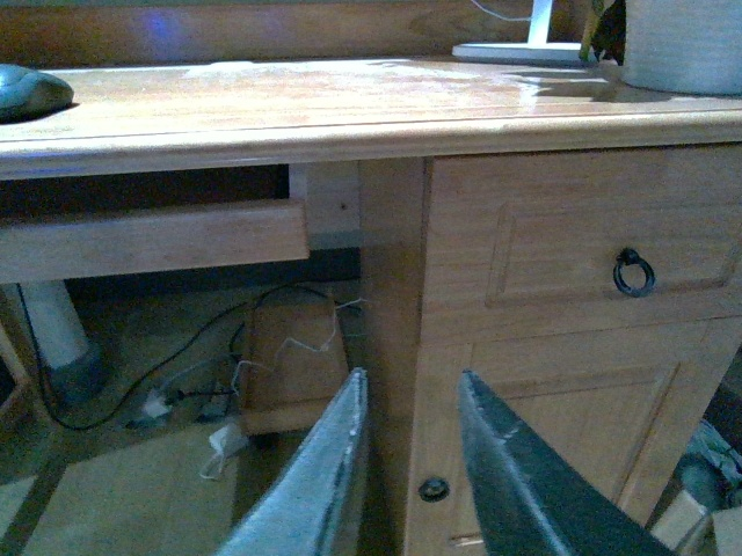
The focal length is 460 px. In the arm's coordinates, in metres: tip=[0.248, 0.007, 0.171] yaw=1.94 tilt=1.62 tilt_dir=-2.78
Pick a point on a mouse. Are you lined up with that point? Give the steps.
Mouse: pixel (29, 90)
Where the gripper would land, going straight down: (407, 408)
Offset right in the image ≈ -0.277 m
Offset up in the image ≈ 0.311 m
Image right, in the arm's axes = (cos(yaw), sin(yaw)) = (cos(1.94), sin(1.94)) = (-0.361, 0.933)
Image up, in the arm's axes = (-sin(yaw), cos(yaw)) = (-0.933, -0.361)
Move = offset right * image right + offset up * image up = -0.277 * (-0.361, 0.933) + 0.311 * (-0.933, -0.361) = (-0.190, -0.371) m
Goal = tip + move = (0.248, 0.007) + (-0.190, -0.371) = (0.058, -0.364) m
Length of the move = sqrt((-0.190)^2 + (-0.371)^2) = 0.417 m
Lined up (within 0.02 m)? 0.417 >= 0.02, so no
